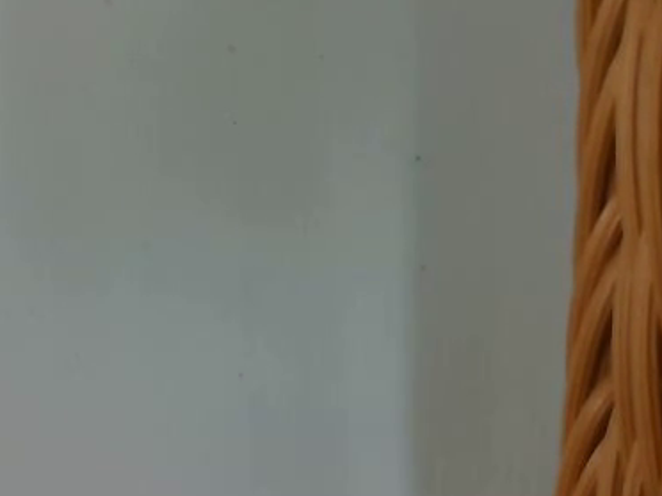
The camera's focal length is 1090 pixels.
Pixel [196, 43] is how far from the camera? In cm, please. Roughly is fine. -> 22
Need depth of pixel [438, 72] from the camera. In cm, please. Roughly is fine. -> 25
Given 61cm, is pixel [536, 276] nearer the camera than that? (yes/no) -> Yes
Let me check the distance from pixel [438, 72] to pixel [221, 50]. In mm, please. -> 54
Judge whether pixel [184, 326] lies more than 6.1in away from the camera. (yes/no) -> Yes
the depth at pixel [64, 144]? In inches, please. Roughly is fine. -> 8
